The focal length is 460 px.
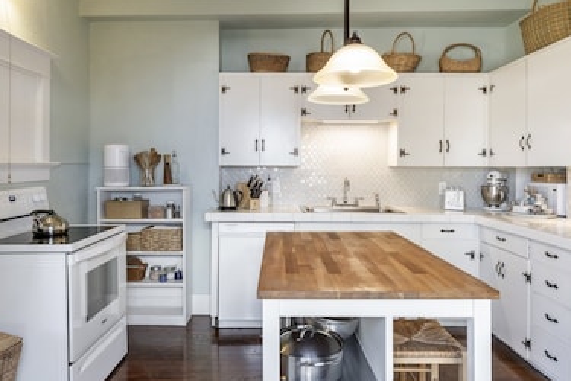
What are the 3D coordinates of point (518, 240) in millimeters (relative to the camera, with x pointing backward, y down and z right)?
(-3269, 336, 1606)

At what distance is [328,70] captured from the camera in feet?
7.08

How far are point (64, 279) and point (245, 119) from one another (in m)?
2.16

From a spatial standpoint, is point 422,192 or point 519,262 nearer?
point 519,262

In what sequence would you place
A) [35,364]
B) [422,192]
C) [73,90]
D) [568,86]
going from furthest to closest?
[422,192] → [73,90] → [568,86] → [35,364]

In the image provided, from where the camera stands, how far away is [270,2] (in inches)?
153

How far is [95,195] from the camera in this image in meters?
4.17

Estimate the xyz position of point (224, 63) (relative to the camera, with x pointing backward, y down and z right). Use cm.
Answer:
(-444, -125, -60)

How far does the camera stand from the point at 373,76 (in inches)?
90.1

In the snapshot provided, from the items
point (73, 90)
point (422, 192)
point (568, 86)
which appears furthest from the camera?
point (422, 192)

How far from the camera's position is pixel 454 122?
413cm

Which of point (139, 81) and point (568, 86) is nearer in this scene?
point (568, 86)

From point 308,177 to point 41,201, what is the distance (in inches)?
91.2

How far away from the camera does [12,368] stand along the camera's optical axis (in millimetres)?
2134

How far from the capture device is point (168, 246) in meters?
3.98

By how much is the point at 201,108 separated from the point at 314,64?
1.10 m

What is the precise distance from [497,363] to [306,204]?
201cm

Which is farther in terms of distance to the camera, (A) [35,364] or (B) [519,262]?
(B) [519,262]

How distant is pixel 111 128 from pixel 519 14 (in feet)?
12.2

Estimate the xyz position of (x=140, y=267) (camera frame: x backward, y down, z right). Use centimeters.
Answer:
(-399, 66, -126)

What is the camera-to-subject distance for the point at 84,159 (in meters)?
4.04

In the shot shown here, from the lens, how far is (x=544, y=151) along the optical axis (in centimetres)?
334

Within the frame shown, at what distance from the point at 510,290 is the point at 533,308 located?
282 mm
